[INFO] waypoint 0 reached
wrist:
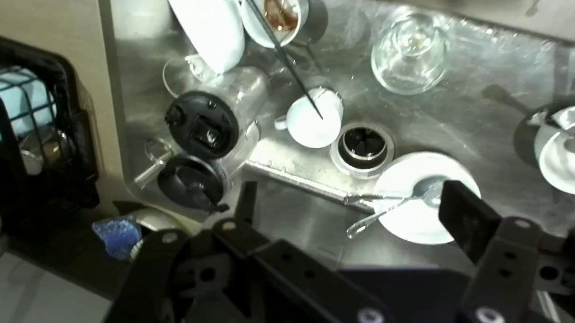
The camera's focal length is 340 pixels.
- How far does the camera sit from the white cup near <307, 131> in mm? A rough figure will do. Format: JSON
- {"estimate_mm": 556}
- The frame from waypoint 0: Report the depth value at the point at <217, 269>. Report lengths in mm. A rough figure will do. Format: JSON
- {"estimate_mm": 115}
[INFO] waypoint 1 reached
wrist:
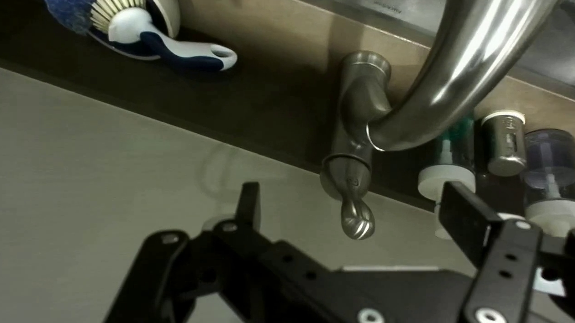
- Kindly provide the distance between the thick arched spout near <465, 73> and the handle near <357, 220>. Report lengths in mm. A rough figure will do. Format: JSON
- {"estimate_mm": 129}
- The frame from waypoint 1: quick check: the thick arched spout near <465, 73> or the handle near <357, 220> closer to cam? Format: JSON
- {"estimate": "thick arched spout"}
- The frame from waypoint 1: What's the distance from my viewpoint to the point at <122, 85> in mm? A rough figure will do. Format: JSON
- {"estimate_mm": 425}
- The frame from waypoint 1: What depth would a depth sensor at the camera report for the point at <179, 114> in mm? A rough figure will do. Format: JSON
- {"estimate_mm": 428}
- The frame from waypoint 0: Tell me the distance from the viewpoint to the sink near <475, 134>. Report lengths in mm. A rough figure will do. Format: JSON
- {"estimate_mm": 543}
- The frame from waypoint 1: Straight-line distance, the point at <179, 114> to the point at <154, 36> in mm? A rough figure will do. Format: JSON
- {"estimate_mm": 97}
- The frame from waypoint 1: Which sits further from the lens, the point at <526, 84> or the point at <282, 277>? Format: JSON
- {"estimate": "point at <526, 84>"}
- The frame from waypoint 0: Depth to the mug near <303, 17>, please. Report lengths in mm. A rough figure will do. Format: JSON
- {"estimate_mm": 504}
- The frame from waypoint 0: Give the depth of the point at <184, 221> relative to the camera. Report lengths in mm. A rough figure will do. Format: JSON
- {"estimate_mm": 569}
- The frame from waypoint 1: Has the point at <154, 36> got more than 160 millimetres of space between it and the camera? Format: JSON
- {"estimate": true}
